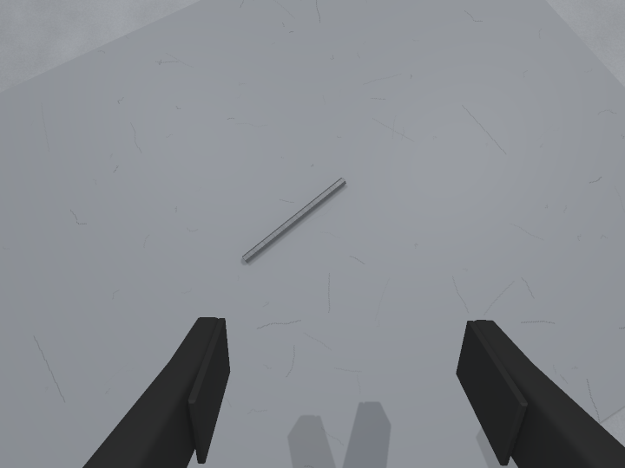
<question>What is the true 3D distance from the surface at (216, 278) to the surface at (68, 451) (millimeters)?</question>
<answer>~85 mm</answer>
<question>What depth would a depth sensor at the camera report for the surface at (249, 68) (millimeters)?</question>
<answer>~183 mm</answer>
<question>What distance separates the surface at (37, 199) from the camera (millimeters)?</question>
<answer>~168 mm</answer>
<question>Looking at this photo, what's the depth of the surface at (381, 450) (millimeters)?</question>
<answer>~140 mm</answer>
<question>Say the depth of the surface at (68, 451). [millimeters]</question>
<answer>~142 mm</answer>
